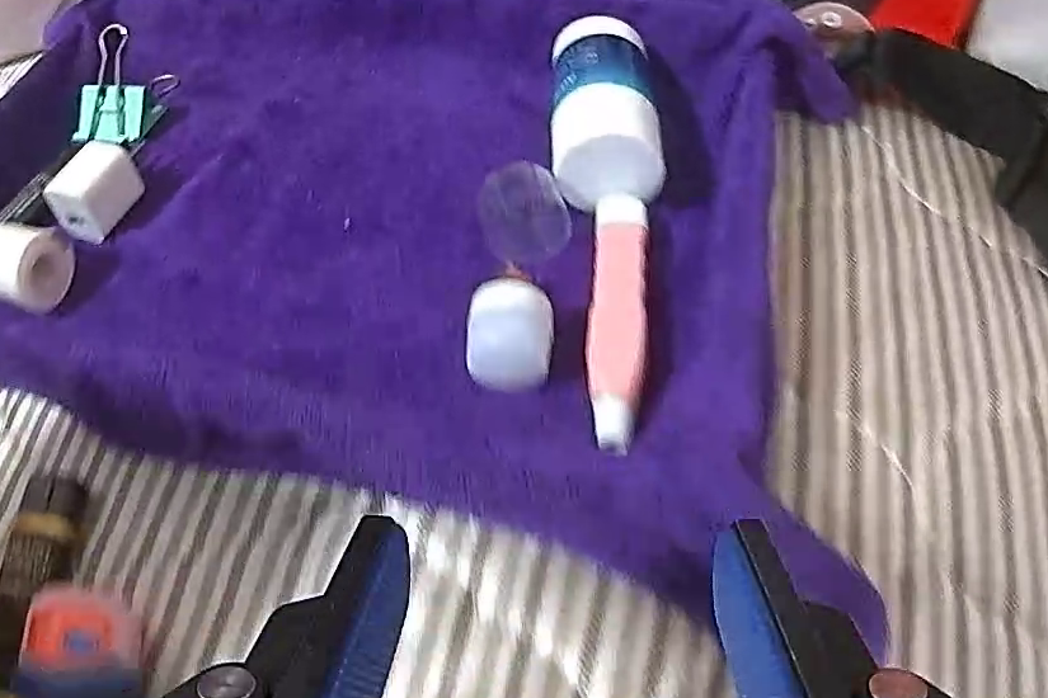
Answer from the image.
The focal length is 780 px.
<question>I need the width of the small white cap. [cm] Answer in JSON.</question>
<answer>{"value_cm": 2.3}</answer>
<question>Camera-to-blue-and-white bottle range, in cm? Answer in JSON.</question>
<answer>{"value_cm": 24.1}</answer>
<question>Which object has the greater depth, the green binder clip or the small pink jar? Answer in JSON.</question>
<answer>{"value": "green binder clip"}</answer>
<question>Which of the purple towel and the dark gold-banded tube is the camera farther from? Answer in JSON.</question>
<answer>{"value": "purple towel"}</answer>
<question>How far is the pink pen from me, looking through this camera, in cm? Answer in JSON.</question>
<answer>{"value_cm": 22.3}</answer>
